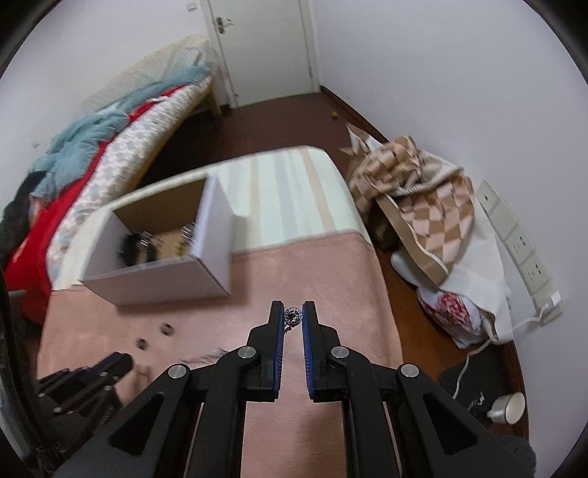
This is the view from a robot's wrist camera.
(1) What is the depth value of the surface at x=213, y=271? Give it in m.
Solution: The depth is 0.194 meters.
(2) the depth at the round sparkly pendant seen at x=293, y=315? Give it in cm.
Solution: Roughly 14.4 centimeters.
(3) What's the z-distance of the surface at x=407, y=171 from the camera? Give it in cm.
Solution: I'd estimate 56.5 centimeters.
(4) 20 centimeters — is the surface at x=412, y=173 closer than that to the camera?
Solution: no
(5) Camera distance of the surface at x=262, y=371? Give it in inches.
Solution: 2.7 inches from the camera.
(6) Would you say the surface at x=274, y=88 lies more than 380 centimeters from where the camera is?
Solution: no
